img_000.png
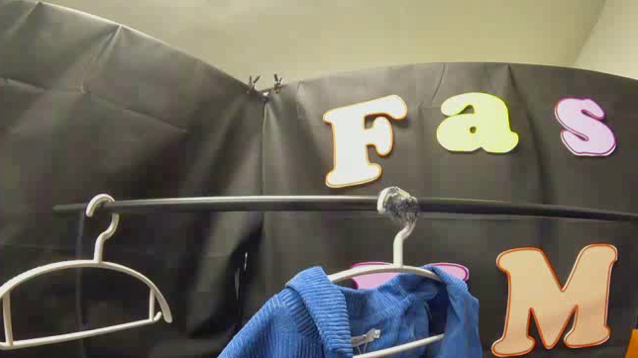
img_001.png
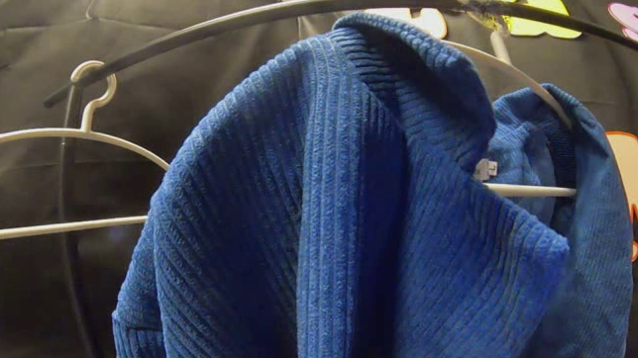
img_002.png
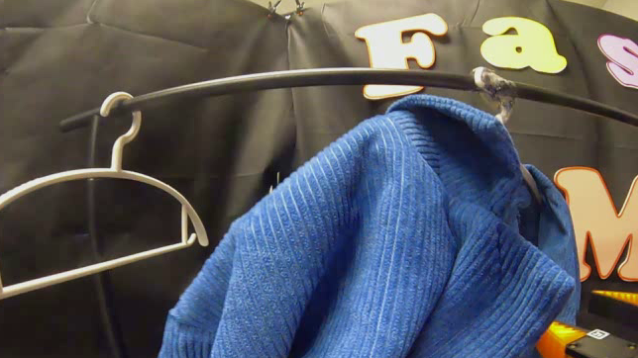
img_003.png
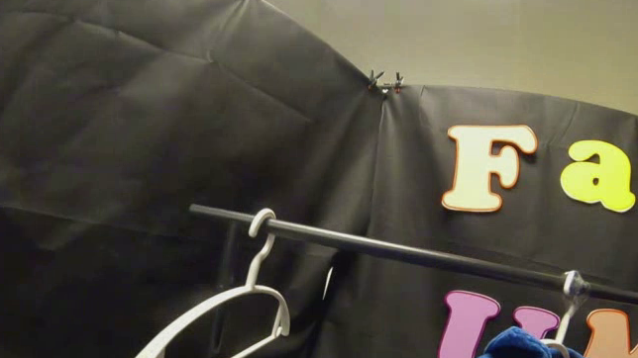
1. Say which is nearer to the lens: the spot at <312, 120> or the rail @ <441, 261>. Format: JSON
{"answer": "rail @ <441, 261>"}
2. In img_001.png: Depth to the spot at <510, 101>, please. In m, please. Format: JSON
{"answer_m": 0.194}
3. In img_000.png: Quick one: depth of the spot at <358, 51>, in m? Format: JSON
{"answer_m": 1.187}
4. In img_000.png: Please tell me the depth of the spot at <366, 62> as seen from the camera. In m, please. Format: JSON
{"answer_m": 1.155}
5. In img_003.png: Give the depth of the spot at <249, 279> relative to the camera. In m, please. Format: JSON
{"answer_m": 0.304}
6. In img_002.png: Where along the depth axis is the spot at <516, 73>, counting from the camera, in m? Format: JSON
{"answer_m": 0.642}
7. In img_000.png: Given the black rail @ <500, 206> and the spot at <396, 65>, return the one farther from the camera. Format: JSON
{"answer": "spot at <396, 65>"}
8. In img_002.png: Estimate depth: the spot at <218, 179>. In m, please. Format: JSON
{"answer_m": 0.753}
